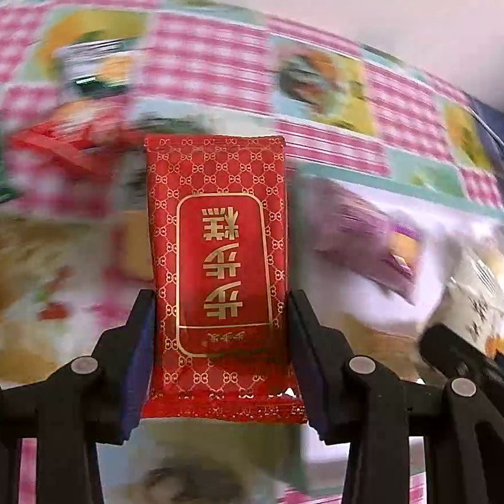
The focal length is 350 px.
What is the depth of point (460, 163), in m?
0.36
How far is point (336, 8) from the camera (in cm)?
36.7
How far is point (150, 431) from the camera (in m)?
0.17
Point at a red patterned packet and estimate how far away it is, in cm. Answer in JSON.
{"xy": [215, 191], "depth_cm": 12.6}
